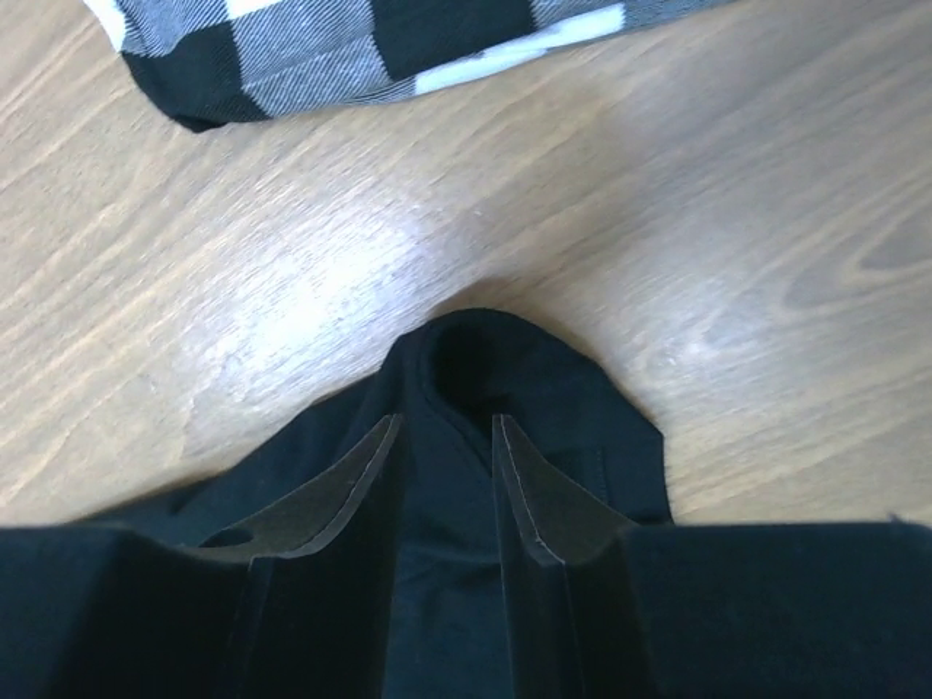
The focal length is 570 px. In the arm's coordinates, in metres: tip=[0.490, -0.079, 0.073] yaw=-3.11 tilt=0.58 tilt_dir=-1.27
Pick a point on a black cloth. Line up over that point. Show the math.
Black cloth: pixel (476, 364)
Going straight down, the gripper lands at: (475, 370)
Error right in the picture ≈ 0.000 m
Error up in the picture ≈ 0.002 m
Picture right, in the arm's axes = (cos(yaw), sin(yaw)) = (cos(-3.11), sin(-3.11)) = (-1.000, -0.032)
Picture up, in the arm's axes = (-sin(yaw), cos(yaw)) = (0.032, -1.000)
Move = error right × picture right + error up × picture up = 0.000 × (-1.000, -0.032) + 0.002 × (0.032, -1.000) = (0.000, -0.002) m
Target = tip + move = (0.490, -0.079) + (0.000, -0.002) = (0.490, -0.081) m
Distance to move = √(0.000² + (-0.002)²) = 0.002 m
Lined up already (within 0.02 m)? 0.002 < 0.02, so yes
